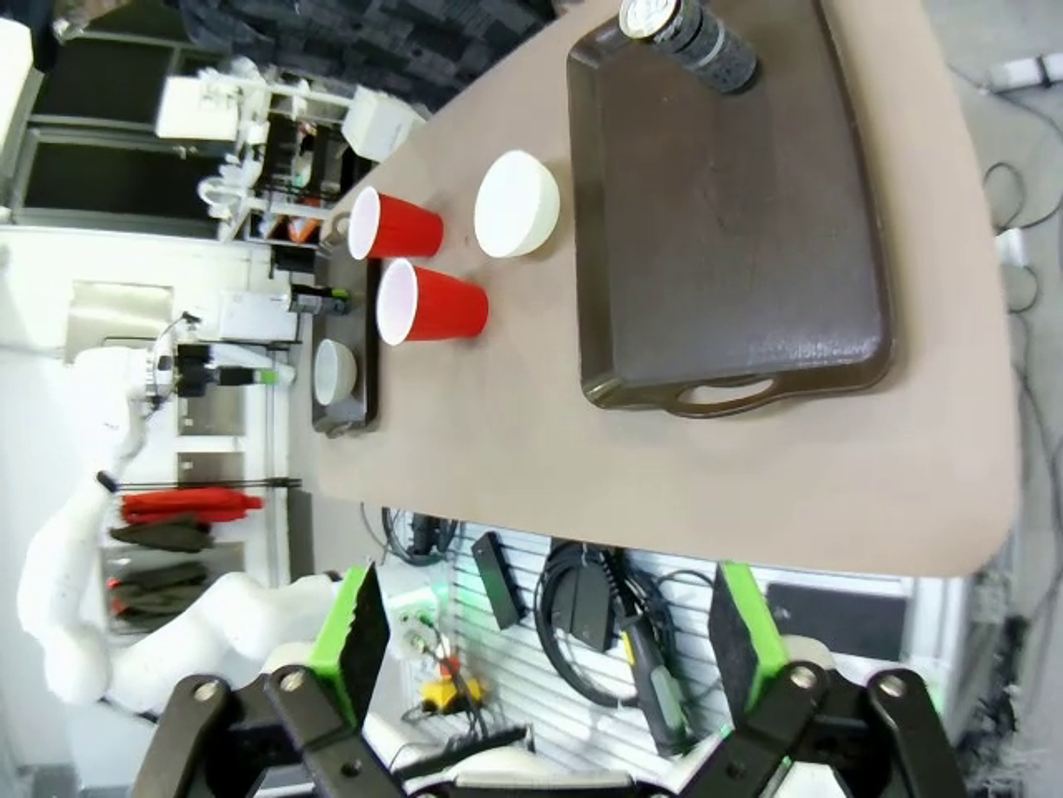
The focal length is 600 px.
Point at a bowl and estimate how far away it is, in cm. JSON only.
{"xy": [334, 361], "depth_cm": 98.5}
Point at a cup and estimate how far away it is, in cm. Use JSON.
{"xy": [422, 303], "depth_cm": 63.9}
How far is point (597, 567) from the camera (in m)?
0.742
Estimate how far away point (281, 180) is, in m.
2.719
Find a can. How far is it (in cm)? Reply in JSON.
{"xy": [681, 29], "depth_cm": 34.8}
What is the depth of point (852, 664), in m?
0.474
